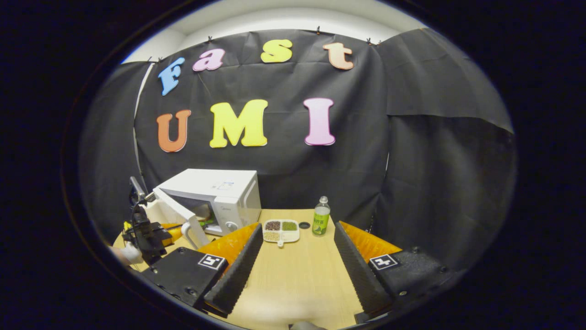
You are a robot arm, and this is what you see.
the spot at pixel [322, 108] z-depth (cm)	73
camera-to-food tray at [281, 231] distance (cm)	58
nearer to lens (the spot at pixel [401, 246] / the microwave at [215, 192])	microwave at [215, 192]
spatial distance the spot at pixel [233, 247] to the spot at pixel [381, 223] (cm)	103
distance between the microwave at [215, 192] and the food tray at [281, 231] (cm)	33
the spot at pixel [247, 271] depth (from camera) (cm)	8
